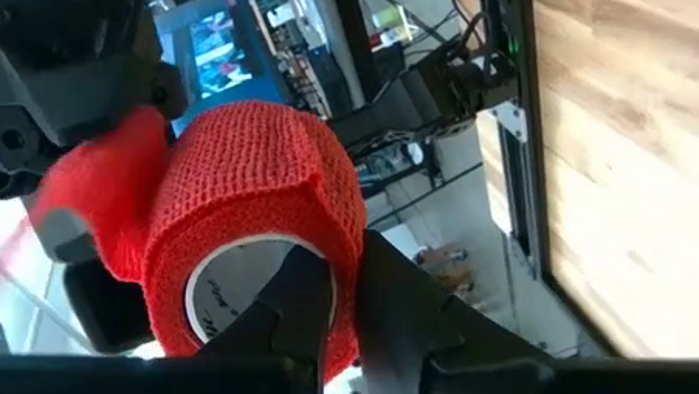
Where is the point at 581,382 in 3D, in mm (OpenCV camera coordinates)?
(16, 13, 37)

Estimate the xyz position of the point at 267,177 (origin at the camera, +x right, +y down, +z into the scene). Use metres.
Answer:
(-0.015, -0.004, 0.090)

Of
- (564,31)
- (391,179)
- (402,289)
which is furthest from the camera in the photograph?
(391,179)

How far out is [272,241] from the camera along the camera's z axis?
0.305ft

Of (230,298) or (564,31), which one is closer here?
(230,298)

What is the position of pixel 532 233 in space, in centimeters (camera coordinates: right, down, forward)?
(27.1, 5.3, 78.9)

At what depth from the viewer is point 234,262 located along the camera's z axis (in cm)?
9.4

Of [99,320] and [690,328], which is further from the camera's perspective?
[690,328]

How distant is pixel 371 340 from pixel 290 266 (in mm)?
20

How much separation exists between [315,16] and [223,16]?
0.372m

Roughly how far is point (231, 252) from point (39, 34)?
0.343 ft

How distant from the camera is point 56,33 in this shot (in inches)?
5.60

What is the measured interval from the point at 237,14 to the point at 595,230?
0.984m

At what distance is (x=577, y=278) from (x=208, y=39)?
954 millimetres

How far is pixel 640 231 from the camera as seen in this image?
21.30 inches

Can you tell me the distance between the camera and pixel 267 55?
1068mm

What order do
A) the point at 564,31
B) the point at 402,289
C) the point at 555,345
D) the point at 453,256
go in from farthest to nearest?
the point at 453,256
the point at 555,345
the point at 564,31
the point at 402,289

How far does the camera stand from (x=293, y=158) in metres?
0.095

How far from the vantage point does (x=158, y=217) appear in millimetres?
94

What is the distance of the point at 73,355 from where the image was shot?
35 mm

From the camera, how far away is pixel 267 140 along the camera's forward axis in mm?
102

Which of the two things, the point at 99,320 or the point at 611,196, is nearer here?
the point at 99,320

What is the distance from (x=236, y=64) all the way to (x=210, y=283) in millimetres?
1056
